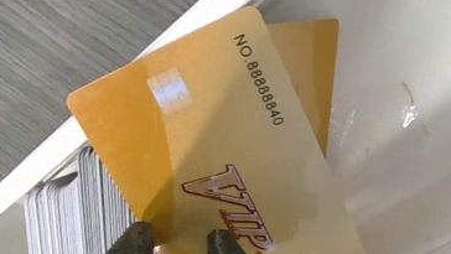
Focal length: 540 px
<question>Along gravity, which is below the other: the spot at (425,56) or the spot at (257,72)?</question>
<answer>The spot at (425,56) is lower.</answer>
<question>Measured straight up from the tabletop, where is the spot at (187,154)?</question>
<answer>Its height is 6.4 cm.</answer>
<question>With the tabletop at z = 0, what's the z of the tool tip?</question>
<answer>I'd estimate 6.1 cm.</answer>
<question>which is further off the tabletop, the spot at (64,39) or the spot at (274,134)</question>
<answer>The spot at (274,134) is higher.</answer>
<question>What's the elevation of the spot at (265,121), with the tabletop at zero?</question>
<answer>It's 5.7 cm up.</answer>
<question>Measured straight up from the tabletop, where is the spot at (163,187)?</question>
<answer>It's 6.6 cm up.</answer>
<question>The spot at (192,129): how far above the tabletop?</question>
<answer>Its height is 6.2 cm.</answer>
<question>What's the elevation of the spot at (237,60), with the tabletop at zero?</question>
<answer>It's 5.7 cm up.</answer>
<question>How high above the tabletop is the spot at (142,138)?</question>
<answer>Its height is 6.6 cm.</answer>
